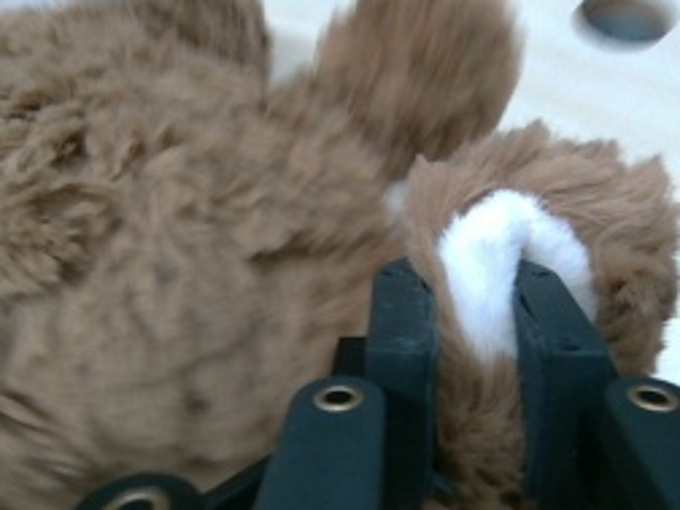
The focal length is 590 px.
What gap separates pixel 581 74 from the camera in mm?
282

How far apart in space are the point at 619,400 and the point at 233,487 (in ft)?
0.15

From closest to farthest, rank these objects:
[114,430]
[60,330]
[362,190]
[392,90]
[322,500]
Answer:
[322,500] → [114,430] → [60,330] → [362,190] → [392,90]

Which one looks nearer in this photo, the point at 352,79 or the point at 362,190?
the point at 362,190

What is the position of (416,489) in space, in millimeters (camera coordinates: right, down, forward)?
(11, 32, 79)

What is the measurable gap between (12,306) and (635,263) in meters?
0.12

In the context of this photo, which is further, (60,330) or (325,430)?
(60,330)

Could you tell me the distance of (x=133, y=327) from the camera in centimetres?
12.8

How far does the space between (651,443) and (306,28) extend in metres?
0.31

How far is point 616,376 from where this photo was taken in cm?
7.4

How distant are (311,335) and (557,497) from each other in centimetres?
5.9

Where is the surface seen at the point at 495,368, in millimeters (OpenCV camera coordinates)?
(25, 18, 90)

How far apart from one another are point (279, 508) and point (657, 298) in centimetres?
8.6

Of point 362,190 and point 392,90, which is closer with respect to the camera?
point 362,190

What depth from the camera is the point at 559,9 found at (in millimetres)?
310

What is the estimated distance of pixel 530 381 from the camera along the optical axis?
3.24 inches

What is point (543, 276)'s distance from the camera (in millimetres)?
103

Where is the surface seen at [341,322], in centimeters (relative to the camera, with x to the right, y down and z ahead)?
(0.1, 1.4, 12.4)

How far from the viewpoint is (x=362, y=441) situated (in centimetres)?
6.4

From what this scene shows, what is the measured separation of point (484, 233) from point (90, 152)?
0.09 m

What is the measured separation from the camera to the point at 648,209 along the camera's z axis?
115mm

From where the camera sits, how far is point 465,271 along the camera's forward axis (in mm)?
102

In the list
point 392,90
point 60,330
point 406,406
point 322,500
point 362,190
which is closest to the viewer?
point 322,500
